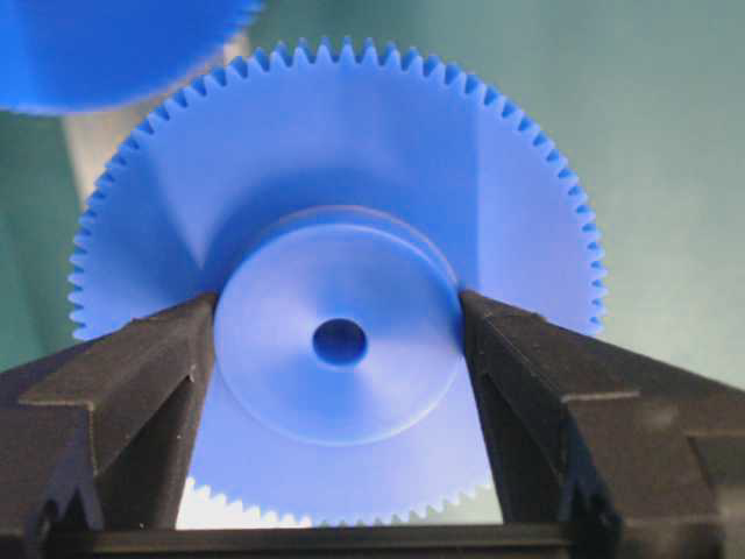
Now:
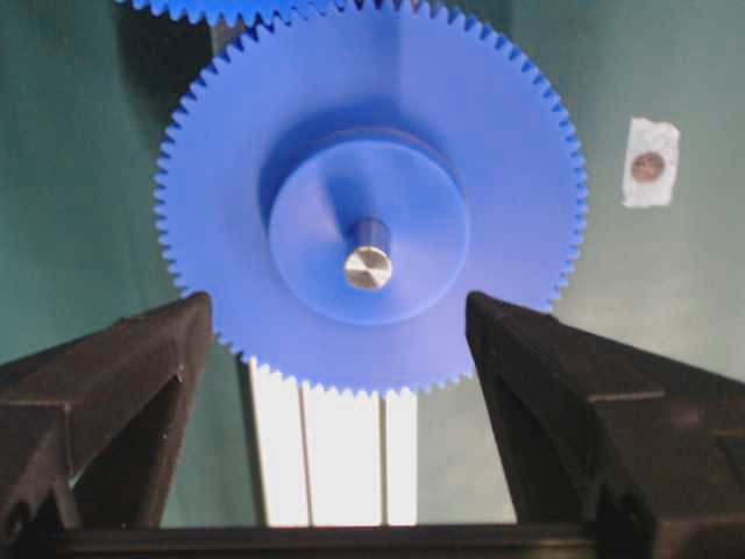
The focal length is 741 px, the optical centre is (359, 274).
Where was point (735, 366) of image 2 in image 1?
hidden
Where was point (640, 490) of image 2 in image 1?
on the gripper
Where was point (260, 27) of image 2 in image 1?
moved
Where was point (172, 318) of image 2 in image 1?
on the gripper
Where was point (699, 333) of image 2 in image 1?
hidden
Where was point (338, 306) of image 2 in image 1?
hidden
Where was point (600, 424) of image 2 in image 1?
on the gripper
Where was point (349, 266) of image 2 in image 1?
moved
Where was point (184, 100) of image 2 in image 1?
moved
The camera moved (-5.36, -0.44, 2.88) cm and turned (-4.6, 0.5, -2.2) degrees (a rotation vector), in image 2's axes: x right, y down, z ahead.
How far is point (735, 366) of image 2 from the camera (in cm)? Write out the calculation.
In image 1: hidden, so can't triangulate
Depth ≈ 30.0 cm
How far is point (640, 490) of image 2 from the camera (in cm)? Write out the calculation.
In image 1: it moves with the camera, so can't triangulate
Depth ≈ 8.8 cm
